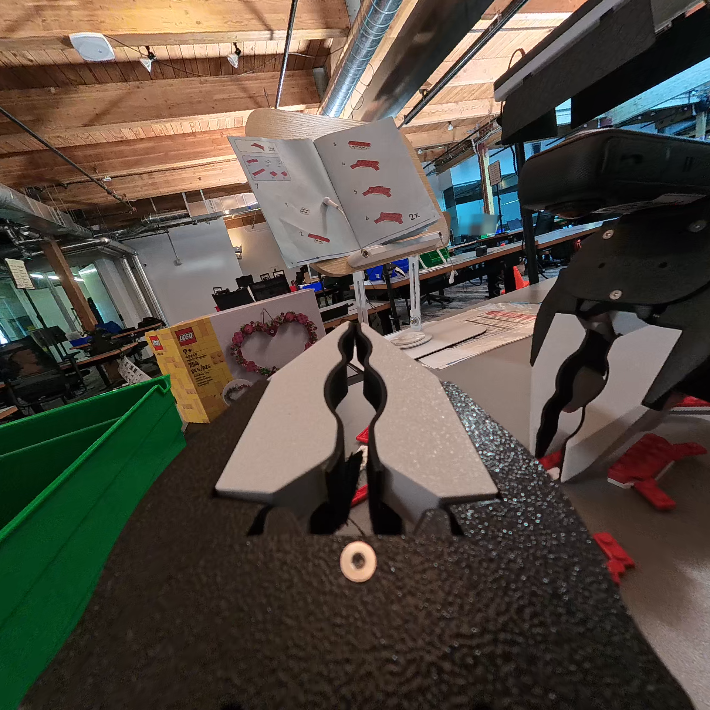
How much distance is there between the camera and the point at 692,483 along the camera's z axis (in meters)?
0.164

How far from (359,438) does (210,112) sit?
4837mm

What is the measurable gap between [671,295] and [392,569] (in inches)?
7.61

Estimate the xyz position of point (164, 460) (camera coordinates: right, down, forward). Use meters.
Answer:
(-0.152, 0.084, 0.238)

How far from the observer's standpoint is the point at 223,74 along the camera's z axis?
11.704 ft

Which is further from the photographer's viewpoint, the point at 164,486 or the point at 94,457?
the point at 94,457

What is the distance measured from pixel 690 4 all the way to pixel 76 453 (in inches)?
40.15

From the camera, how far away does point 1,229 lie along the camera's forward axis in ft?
14.641

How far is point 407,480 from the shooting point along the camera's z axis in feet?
0.219

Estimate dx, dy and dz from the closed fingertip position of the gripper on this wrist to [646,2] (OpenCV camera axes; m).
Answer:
(0.376, -0.439, 0.231)

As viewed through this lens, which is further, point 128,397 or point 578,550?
point 128,397

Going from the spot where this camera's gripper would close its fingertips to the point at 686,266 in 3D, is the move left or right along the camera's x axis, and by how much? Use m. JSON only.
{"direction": "right", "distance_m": 0.163}

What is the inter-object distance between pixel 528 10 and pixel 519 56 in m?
1.195

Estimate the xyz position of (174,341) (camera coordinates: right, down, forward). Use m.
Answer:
(-0.230, -0.017, 0.380)

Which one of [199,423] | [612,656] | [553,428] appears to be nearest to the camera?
[612,656]

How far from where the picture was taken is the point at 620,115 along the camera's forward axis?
4.045 meters

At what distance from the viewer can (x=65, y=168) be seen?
4.143 meters

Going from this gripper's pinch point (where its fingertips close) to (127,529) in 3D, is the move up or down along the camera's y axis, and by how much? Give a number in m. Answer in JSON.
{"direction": "down", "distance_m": 0.049}

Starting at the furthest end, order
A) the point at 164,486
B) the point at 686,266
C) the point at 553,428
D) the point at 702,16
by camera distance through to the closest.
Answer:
1. the point at 702,16
2. the point at 553,428
3. the point at 686,266
4. the point at 164,486

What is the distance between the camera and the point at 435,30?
2.557m

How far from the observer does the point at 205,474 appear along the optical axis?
2.65 inches

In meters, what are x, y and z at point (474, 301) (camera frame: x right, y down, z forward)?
(1.647, -0.733, 4.113)

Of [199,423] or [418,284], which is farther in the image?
[418,284]

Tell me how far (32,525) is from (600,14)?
78.7cm

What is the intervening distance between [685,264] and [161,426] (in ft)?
1.162

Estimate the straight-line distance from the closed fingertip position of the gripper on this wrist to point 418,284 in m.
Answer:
0.439

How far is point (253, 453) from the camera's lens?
72 mm
